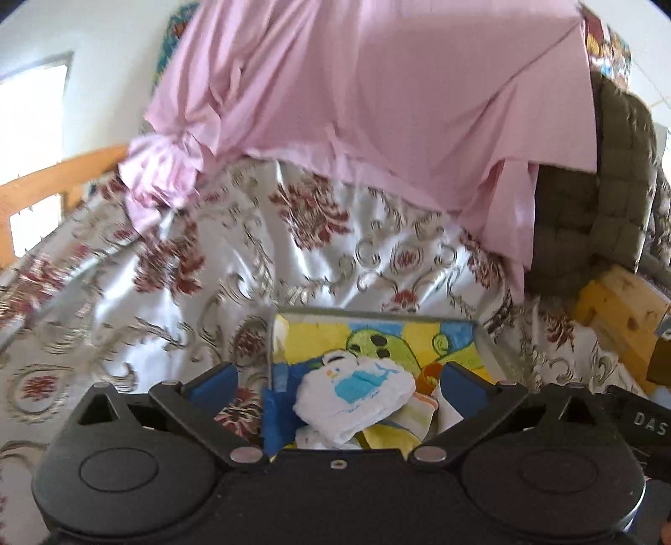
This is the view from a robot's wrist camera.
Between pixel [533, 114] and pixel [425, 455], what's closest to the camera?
pixel [425, 455]
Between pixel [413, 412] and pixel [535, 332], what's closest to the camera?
pixel [413, 412]
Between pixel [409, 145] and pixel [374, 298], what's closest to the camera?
pixel [374, 298]
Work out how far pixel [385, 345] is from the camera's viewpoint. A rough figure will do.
450 millimetres
